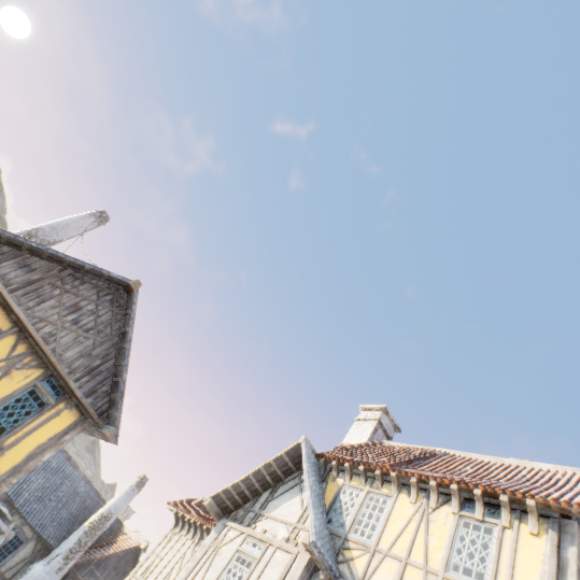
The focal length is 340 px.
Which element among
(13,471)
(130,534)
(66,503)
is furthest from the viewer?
(130,534)

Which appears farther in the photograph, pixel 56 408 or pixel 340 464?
pixel 340 464

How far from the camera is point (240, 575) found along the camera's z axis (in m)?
8.42

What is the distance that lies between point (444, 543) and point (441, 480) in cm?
135

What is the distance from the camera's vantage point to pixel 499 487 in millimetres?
7613

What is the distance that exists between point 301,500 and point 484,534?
4.74m

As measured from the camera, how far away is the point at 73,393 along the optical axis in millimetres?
9333

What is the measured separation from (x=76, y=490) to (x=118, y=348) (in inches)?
596

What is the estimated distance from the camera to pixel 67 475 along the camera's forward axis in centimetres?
1904

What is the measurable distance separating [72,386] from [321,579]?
7980 millimetres

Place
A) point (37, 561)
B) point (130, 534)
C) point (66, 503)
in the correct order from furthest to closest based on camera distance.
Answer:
point (130, 534)
point (66, 503)
point (37, 561)

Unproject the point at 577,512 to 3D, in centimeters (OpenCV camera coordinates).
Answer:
(560, 437, 676)

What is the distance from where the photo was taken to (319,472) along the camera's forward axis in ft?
35.6

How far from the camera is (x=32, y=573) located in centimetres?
1519

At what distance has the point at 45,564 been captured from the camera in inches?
618

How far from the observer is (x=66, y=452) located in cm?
1958

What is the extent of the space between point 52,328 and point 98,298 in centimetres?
149

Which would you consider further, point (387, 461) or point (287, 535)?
point (387, 461)

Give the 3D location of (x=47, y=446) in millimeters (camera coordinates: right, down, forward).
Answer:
(-6475, 4190, 8787)

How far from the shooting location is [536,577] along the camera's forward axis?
20.7ft

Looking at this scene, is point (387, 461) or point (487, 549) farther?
point (387, 461)

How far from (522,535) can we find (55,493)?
2155cm

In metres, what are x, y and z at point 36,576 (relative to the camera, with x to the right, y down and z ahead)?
(-11.89, 13.43, 15.11)
